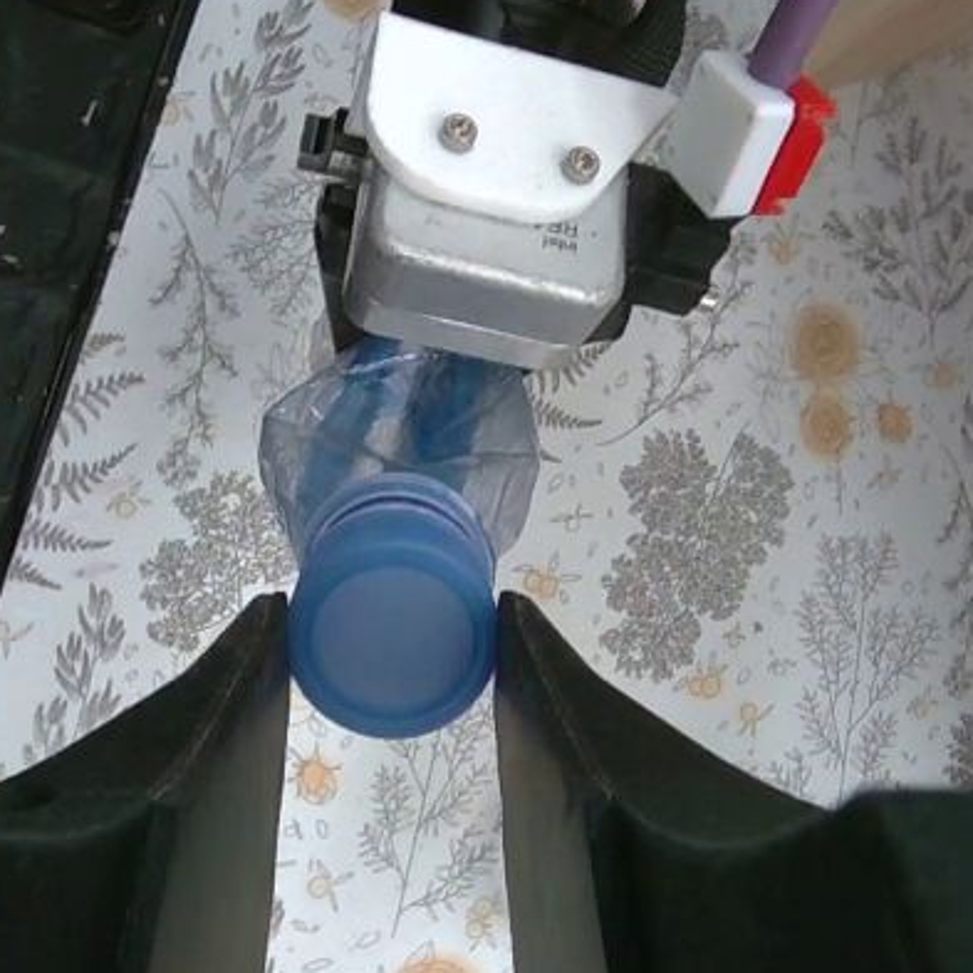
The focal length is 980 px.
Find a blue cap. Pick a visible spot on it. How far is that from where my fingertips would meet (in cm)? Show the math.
Where the fingertips would meet: at (395, 619), depth ≈ 14.9 cm
Blue cap: at (394, 607), depth ≈ 13.9 cm
Forward = object depth − fingertip depth = 13.9 − 14.9 = -1.0 cm
Right of the fingertips ≈ 0.0 cm
Down from the fingertips ≈ -0.3 cm
Straight-line distance = √(forward² + right² + down²) = √((-1.0)² + 0.0² + (-0.3)²) = 1.0 cm
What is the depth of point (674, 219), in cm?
15.5
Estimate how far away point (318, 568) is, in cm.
14.1
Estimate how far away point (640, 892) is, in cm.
6.0
